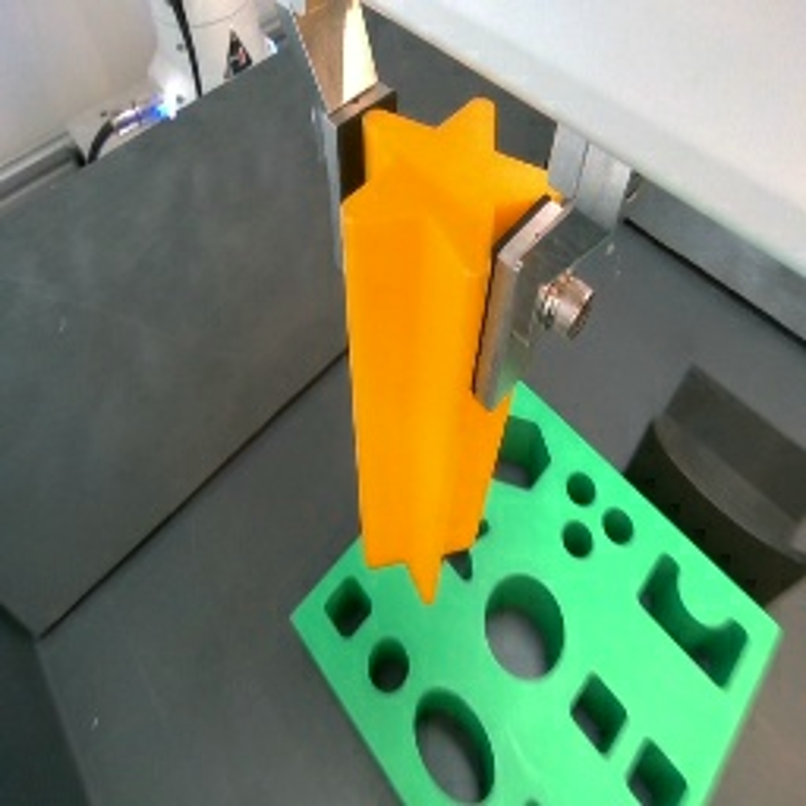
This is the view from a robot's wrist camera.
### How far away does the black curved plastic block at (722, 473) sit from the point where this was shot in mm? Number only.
423

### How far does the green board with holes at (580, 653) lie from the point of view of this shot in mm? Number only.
320

